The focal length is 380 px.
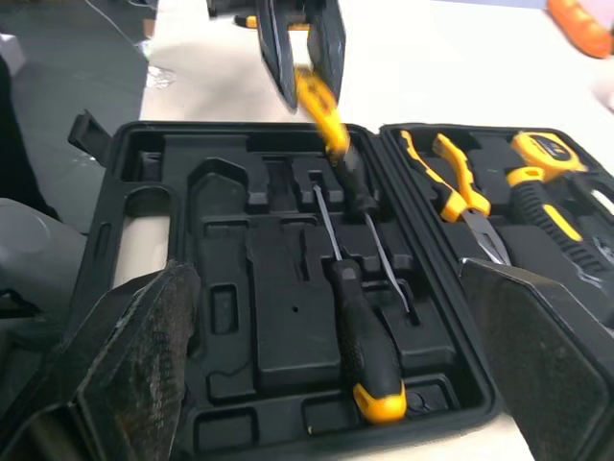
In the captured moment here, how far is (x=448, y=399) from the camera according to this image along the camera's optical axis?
18.3cm

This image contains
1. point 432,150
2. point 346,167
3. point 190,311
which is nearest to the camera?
point 190,311

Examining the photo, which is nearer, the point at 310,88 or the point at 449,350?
the point at 449,350

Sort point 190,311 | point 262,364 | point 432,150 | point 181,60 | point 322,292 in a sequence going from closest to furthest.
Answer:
1. point 190,311
2. point 262,364
3. point 322,292
4. point 432,150
5. point 181,60

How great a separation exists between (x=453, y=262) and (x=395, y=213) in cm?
4.9

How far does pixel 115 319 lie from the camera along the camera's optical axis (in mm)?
65

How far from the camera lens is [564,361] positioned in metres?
0.06

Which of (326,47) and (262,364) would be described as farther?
(326,47)

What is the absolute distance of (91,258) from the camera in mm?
187

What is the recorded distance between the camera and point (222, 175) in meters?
0.27

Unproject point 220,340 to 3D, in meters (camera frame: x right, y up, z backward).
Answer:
(-0.043, -0.054, -0.185)

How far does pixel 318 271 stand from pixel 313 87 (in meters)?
0.12

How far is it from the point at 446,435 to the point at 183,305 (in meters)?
0.13

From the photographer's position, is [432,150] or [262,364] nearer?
[262,364]

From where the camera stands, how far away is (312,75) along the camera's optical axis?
0.24 m

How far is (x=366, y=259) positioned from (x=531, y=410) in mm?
152

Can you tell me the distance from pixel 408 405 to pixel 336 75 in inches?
7.71

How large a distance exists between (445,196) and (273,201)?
4.71 inches

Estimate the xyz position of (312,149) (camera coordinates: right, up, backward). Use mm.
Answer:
(5, 65, -298)

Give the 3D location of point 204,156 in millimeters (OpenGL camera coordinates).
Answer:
(-71, 53, -263)

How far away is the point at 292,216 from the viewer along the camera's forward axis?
249 mm

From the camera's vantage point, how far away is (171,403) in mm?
74

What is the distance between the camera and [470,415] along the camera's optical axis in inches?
6.28
